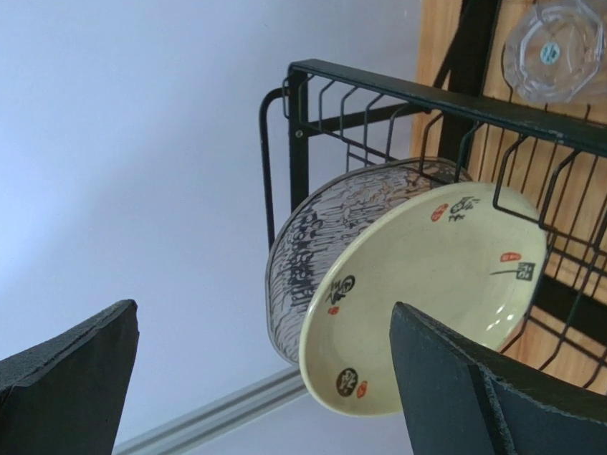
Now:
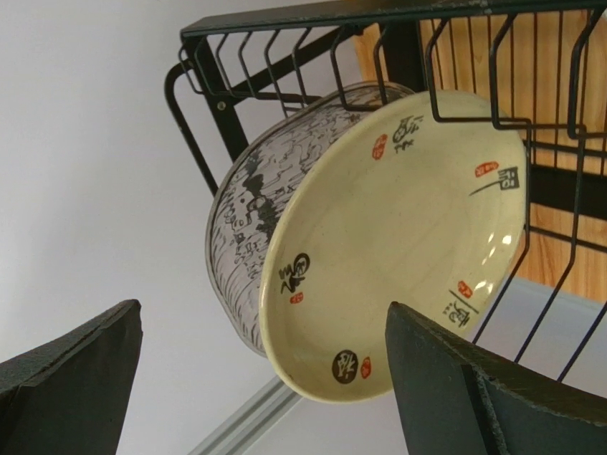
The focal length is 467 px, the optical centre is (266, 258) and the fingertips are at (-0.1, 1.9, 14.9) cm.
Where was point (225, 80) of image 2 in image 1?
[308, 114]
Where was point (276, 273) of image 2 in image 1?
[330, 284]
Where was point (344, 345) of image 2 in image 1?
[352, 363]
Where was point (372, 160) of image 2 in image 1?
[429, 220]
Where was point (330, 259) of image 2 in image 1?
[369, 287]
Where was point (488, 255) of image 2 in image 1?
[493, 323]
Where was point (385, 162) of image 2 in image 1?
[438, 225]
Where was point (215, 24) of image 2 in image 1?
[319, 67]
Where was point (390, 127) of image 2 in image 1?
[453, 200]
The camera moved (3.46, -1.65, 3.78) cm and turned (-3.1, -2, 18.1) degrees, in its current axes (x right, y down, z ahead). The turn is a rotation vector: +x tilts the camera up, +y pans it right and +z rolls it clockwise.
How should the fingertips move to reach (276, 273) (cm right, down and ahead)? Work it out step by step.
Match in image 1: (330, 284)
Lens distortion: small
With the camera's turn undone = (330, 284) rotated by (3.1, 2, -18.1) degrees = (347, 235)
Disparity in x = 347 - 276 = 71 px
Pixels from centre = 347 - 266 = 81 px
Depth = (focal length · move right - pixels from centre · move ahead) / disparity = (467 · 3.46 - 81 · 3.78) / 71 = (1615.82 - 306.18) / 71 = 1309.64 / 71 = 18.4 cm
Right of the camera = (x - centre x) · depth / focal length = (276 - 266) · 18.4 / 467 = 0.4 cm
Down from the camera = (y - centre y) · depth / focal length = (273 - 258) · 18.4 / 467 = 0.6 cm
Offset = (right, down, depth) - fingertips = (0.4, 0.6, 18.4) - (-0.1, 1.9, 14.9) = (0.5, -1.3, 3.5) cm
Between the fingers? no
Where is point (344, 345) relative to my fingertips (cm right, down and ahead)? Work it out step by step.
Match in image 1: (352, 363)
Lens distortion: small
With the camera's turn undone = (352, 363) rotated by (3.1, 2, -18.1) degrees = (392, 304)
Disparity in x = 392 - 344 = 48 px
Pixels from centre = 392 - 266 = 126 px
Depth = (focal length · move right - pixels from centre · move ahead) / disparity = (467 · 3.46 - 126 · 3.78) / 48 = (1615.82 - 476.28) / 48 = 1139.54 / 48 = 23.7 cm
Right of the camera = (x - centre x) · depth / focal length = (344 - 266) · 23.7 / 467 = 4.0 cm
Down from the camera = (y - centre y) · depth / focal length = (345 - 258) · 23.7 / 467 = 4.4 cm
Offset = (right, down, depth) - fingertips = (4.0, 4.4, 23.7) - (-0.1, 1.9, 14.9) = (4.1, 2.5, 8.8) cm
Between the fingers? no
